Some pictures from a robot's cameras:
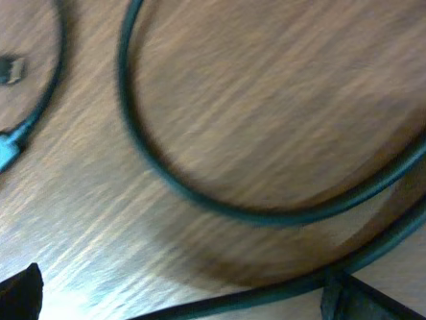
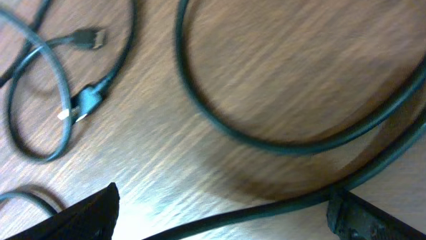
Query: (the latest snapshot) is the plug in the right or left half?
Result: left
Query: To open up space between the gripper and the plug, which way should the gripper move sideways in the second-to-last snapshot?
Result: right
